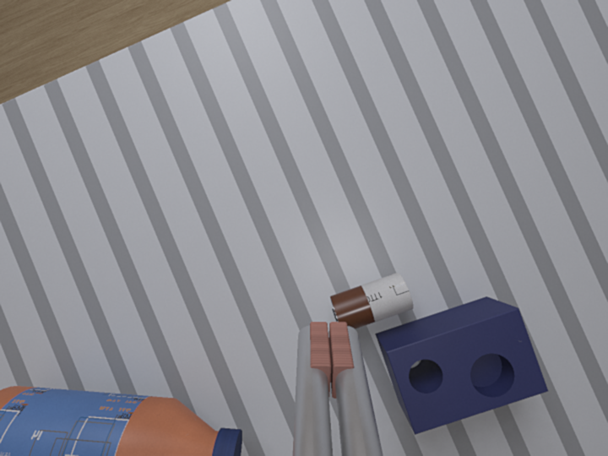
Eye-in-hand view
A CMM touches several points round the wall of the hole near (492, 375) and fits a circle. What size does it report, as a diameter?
1 inch
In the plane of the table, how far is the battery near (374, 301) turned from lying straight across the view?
19 deg
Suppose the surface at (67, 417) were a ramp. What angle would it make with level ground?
59 deg
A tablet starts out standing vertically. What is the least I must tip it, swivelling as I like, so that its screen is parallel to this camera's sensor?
88 deg
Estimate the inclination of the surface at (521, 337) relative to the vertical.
90 deg
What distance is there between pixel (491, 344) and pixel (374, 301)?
3 inches
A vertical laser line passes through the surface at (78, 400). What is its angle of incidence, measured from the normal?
83 deg
